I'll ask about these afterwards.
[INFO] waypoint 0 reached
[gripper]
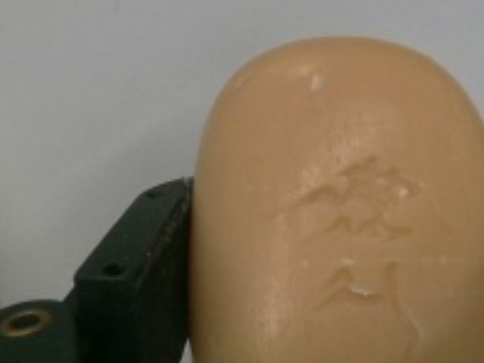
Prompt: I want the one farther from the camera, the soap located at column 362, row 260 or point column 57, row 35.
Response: Looks like point column 57, row 35.

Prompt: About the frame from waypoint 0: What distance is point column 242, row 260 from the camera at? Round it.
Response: About 8 centimetres from the camera.

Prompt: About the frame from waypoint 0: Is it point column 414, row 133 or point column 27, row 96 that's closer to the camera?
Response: That's point column 414, row 133.

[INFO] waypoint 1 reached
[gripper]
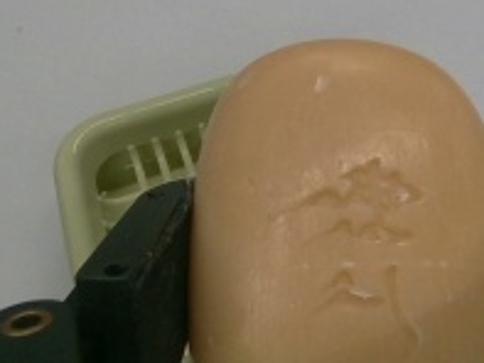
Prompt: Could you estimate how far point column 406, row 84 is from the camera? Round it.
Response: Somewhere near 9 centimetres.

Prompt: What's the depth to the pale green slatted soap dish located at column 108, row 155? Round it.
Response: I'd estimate 19 centimetres.

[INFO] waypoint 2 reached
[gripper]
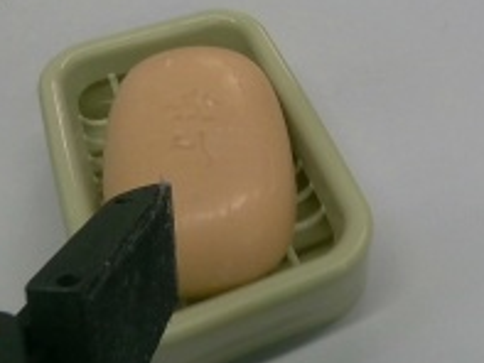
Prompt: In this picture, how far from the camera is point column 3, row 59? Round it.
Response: 25 centimetres, roughly.

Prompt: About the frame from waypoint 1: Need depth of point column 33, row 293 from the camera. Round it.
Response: 19 centimetres, roughly.

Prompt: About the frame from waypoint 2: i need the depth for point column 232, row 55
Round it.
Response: Point column 232, row 55 sits about 18 centimetres away.

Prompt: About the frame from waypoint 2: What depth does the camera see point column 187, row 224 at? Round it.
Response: It's 15 centimetres away.

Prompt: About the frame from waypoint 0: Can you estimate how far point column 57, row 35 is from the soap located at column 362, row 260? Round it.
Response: Straight line: 19 centimetres.

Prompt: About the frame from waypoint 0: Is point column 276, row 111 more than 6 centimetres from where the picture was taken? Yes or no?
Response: yes

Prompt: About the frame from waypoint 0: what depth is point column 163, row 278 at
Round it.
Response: About 8 centimetres from the camera.

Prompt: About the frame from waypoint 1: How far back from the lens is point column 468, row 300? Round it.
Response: 7 centimetres.

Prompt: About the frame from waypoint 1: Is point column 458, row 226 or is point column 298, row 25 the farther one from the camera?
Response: The more distant is point column 298, row 25.

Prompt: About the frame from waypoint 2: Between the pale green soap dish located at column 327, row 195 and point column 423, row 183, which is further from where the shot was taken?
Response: Point column 423, row 183.

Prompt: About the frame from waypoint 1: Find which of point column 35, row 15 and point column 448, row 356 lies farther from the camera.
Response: The farther one is point column 35, row 15.

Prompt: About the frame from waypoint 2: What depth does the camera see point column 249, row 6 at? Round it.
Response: It's 26 centimetres away.

